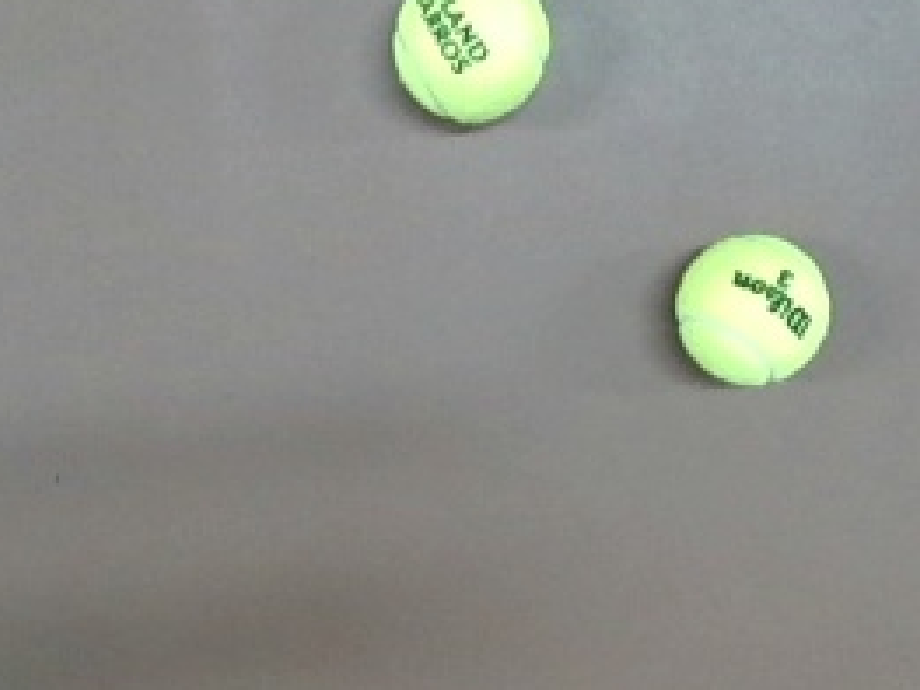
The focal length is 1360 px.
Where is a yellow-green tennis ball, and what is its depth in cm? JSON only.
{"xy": [473, 26], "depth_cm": 56.8}
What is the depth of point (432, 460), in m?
0.655
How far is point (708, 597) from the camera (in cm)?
66.6
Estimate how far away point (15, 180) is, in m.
0.634
